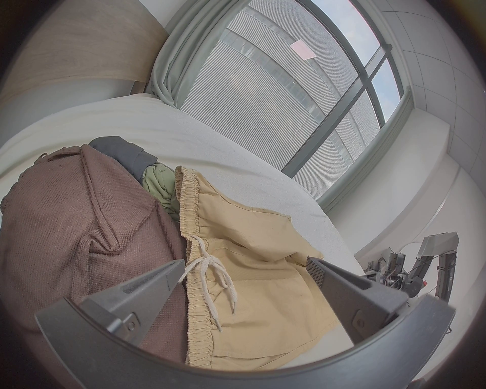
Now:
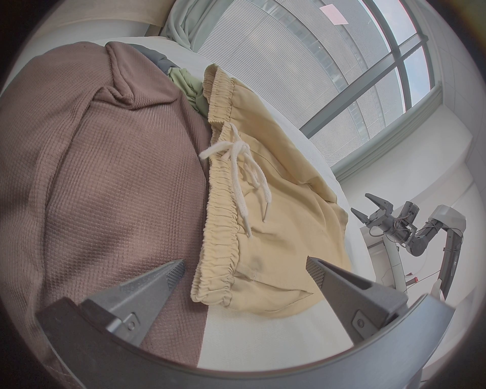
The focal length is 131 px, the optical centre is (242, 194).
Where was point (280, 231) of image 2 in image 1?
[252, 314]
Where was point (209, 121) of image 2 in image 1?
[182, 234]
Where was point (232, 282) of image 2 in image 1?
[210, 360]
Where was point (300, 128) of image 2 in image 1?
[284, 168]
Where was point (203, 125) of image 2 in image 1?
[177, 235]
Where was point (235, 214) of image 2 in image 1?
[208, 317]
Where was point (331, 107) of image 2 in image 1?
[311, 142]
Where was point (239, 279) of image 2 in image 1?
[216, 357]
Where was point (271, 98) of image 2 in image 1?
[253, 143]
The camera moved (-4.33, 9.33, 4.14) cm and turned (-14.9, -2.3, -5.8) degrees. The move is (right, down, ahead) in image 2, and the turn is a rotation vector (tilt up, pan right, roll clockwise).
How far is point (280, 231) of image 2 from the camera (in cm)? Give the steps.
Same point in image 1: (252, 314)
Lens distortion: too large to triangulate
Depth ≈ 16.0 cm
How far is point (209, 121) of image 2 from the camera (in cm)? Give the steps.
Same point in image 1: (182, 234)
Lens distortion: too large to triangulate
Depth ≈ 14.6 cm
